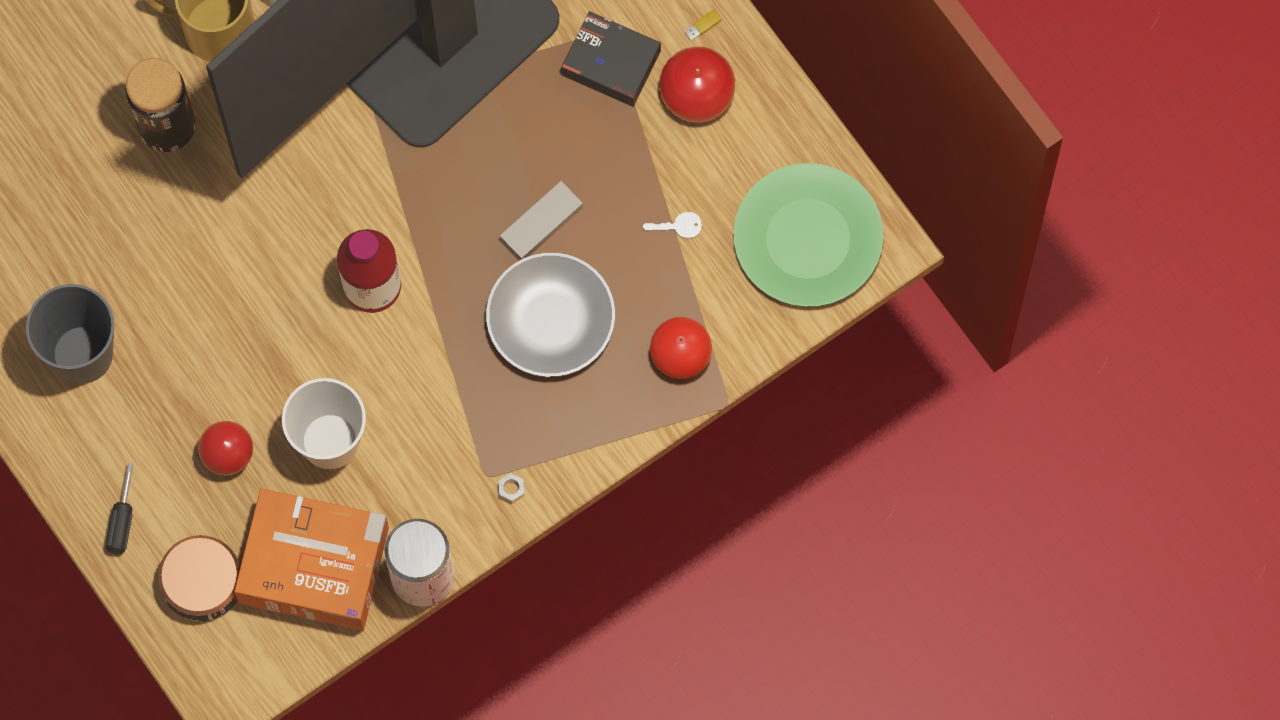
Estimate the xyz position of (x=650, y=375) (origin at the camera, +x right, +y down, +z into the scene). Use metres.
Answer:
(0.011, 0.016, 5.074)

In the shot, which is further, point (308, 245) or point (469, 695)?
point (469, 695)

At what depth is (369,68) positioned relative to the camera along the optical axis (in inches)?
202.98

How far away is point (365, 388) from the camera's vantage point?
5.074 m

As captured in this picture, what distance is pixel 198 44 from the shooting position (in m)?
5.125

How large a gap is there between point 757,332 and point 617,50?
337 mm

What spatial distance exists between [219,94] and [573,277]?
0.512m

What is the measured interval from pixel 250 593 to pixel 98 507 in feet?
0.667

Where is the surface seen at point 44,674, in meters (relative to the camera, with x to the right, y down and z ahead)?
(-0.697, 0.368, 5.677)

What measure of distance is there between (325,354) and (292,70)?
0.357 metres

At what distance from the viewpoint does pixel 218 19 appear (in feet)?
16.994

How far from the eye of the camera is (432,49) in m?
5.118

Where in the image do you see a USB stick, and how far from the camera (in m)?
[703,25], 5.169 m

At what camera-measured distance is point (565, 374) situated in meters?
5.048

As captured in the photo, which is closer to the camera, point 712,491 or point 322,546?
point 322,546

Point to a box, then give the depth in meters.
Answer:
(311,559), 4.968 meters

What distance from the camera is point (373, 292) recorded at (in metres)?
5.024

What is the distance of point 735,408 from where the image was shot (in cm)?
575.6
